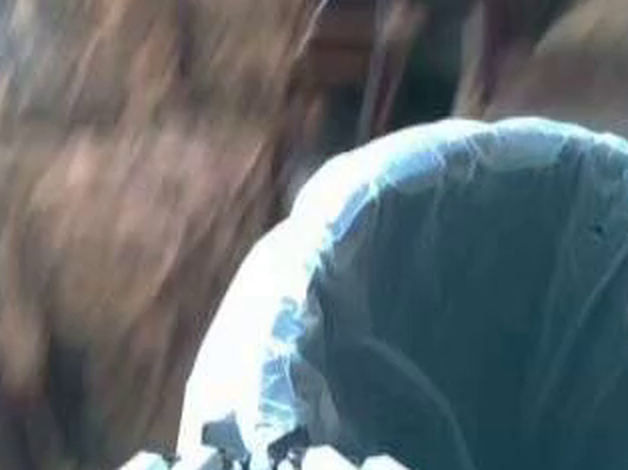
pixel (x=433, y=59) depth estimate (cm) = 174.3
Euclidean pixel (x=15, y=297)–pixel (x=243, y=35) (cm) = 65.1
true distance pixel (x=421, y=13) to pixel (x=433, y=59) (cm) = 10.4
pixel (x=15, y=297) z-depth (cm) = 65.5
pixel (x=421, y=13) distance to camera (cm) = 168.3
pixel (x=221, y=1) depth estimate (cm) = 118.3
lens-to-pixel (x=141, y=357) distance (cm) = 63.9
